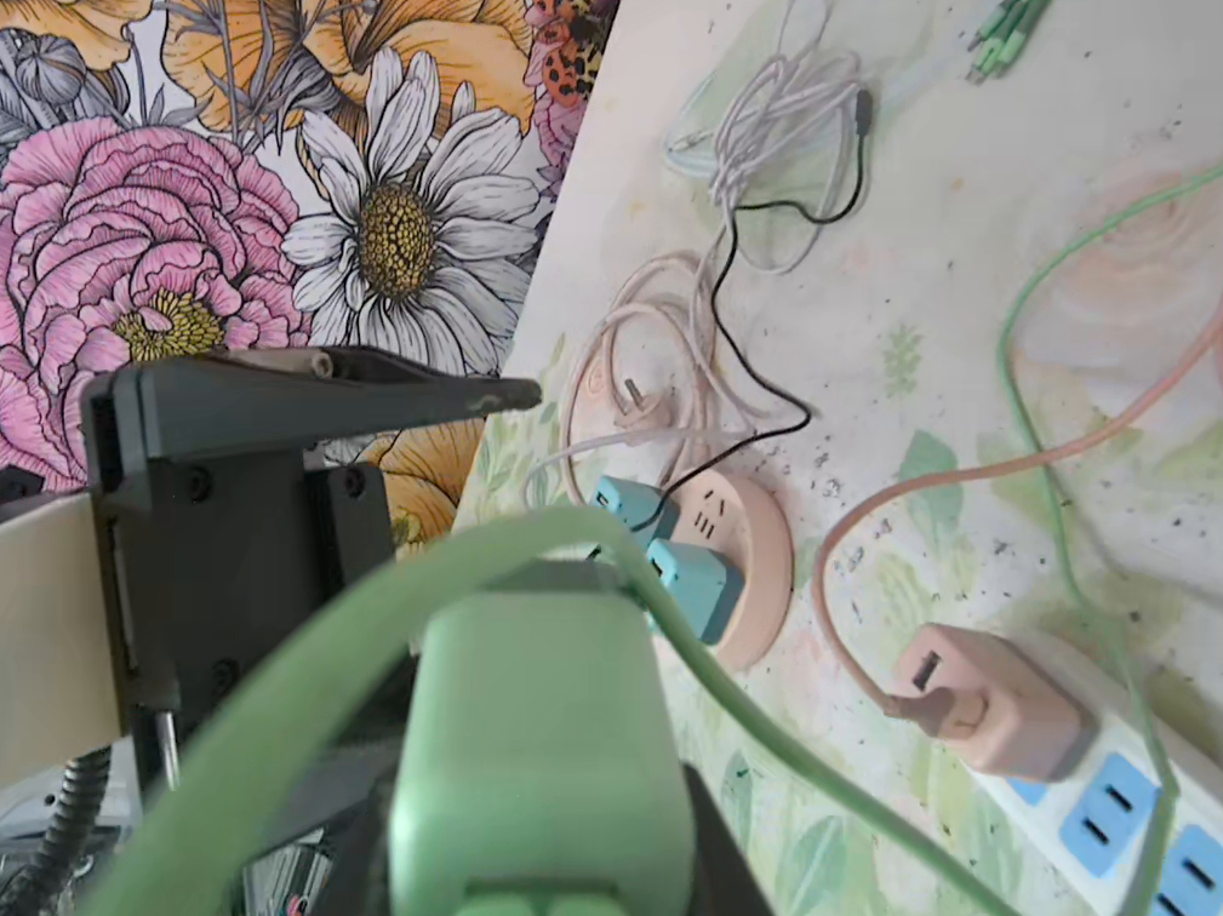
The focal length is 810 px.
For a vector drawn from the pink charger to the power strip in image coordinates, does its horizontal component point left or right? right
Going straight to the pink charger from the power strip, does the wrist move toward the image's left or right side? left
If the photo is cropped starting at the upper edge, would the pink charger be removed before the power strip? yes
